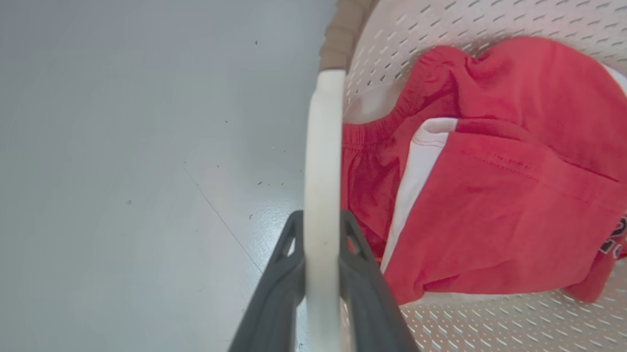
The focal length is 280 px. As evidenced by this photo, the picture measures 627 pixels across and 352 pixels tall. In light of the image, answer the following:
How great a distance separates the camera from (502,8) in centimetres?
18.0

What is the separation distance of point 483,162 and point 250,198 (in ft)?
0.622

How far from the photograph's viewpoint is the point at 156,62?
0.853 ft

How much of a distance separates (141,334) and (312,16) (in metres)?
0.342

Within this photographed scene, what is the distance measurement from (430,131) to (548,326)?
185mm

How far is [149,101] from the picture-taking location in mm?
261

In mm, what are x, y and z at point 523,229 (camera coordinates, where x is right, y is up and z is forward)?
(137, -35, 176)

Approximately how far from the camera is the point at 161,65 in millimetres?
260

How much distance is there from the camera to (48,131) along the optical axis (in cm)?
26.6

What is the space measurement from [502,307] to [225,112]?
295 mm

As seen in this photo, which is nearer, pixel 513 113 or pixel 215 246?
pixel 513 113

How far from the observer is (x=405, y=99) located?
0.688 feet

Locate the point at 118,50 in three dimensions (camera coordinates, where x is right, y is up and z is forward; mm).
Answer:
(-171, 111, 260)

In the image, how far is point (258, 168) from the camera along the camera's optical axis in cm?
26.2

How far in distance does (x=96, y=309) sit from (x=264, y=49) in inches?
11.73

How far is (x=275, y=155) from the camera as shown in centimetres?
26.1

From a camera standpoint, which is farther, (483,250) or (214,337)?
(214,337)

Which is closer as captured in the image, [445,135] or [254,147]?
[445,135]

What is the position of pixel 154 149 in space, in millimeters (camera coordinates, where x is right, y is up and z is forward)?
(-143, 24, 261)

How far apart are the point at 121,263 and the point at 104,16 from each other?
223 millimetres

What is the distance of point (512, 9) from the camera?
0.181m
